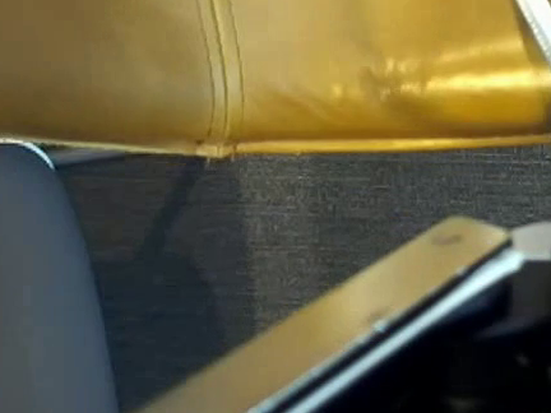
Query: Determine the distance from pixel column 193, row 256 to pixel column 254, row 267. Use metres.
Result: 0.076 m
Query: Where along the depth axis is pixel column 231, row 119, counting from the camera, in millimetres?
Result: 378 mm
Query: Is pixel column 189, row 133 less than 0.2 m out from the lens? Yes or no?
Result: no
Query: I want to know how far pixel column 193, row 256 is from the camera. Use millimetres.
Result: 1136 mm
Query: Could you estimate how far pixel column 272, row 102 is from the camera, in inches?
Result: 14.7 in
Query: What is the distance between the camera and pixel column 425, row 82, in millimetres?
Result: 364 mm
